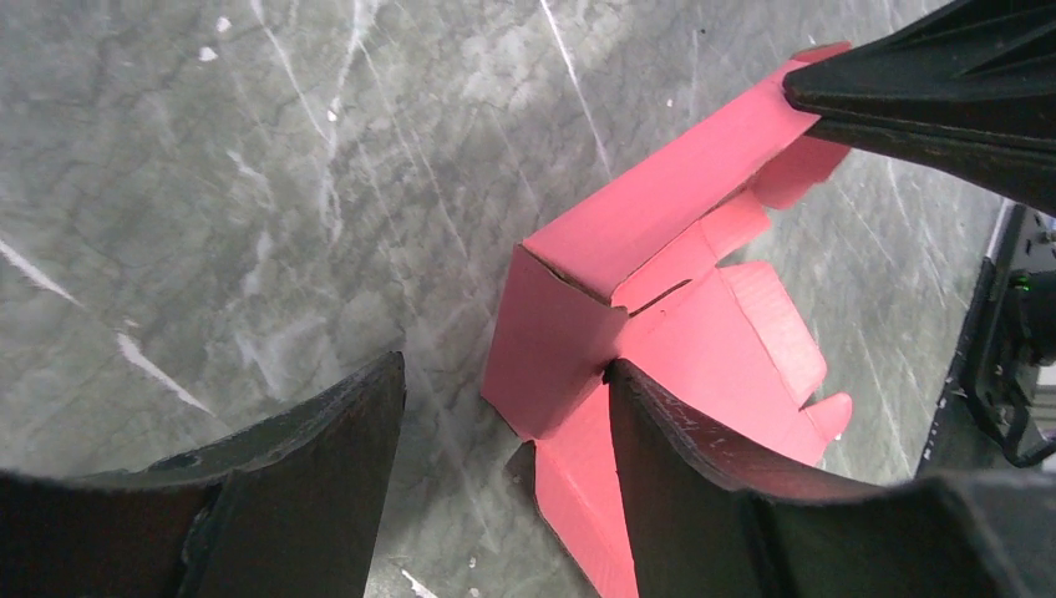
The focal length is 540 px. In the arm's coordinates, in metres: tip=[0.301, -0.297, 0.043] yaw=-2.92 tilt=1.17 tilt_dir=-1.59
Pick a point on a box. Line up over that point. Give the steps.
Box: at (554, 336)
Spot straight below the gripper: (504, 365)
Gap right in the image ≈ 0.001 m
Gap up in the image ≈ 0.005 m
Image right, in the arm's axes = (cos(yaw), sin(yaw)) = (cos(-2.92), sin(-2.92)) = (-0.976, -0.220)
Image up, in the arm's axes = (-sin(yaw), cos(yaw)) = (0.220, -0.976)
Move = gap right × image right + gap up × image up = 0.001 × (-0.976, -0.220) + 0.005 × (0.220, -0.976) = (0.000, -0.005) m
Goal = tip + move = (0.301, -0.297) + (0.000, -0.005) = (0.301, -0.302) m
Length of the move = √(0.000² + (-0.005)²) = 0.005 m
Already lined up (within 0.02 m)? 0.005 < 0.02, so yes
